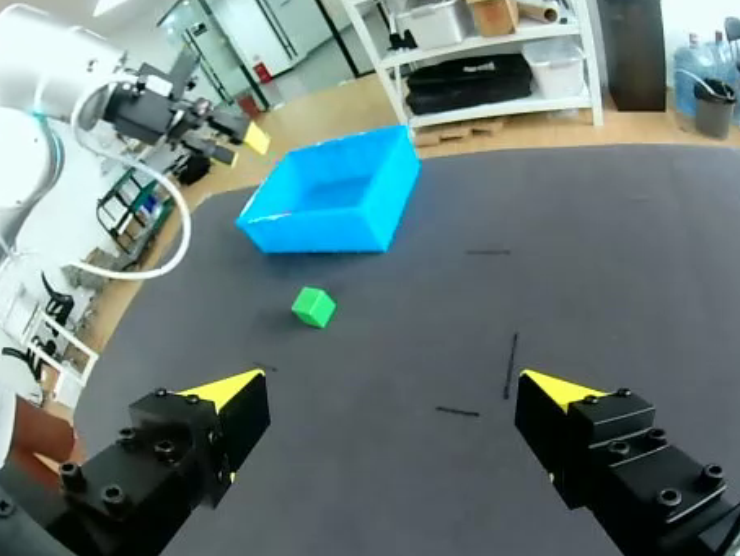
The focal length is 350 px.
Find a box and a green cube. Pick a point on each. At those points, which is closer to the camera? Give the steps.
Box: pixel (331, 193), depth: about 53.7 cm
Green cube: pixel (313, 307), depth: about 35.1 cm
Comparison: 35.1 < 53.7
Closer to the camera: green cube
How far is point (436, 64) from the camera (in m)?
1.870
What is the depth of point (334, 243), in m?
0.419
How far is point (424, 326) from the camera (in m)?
0.319
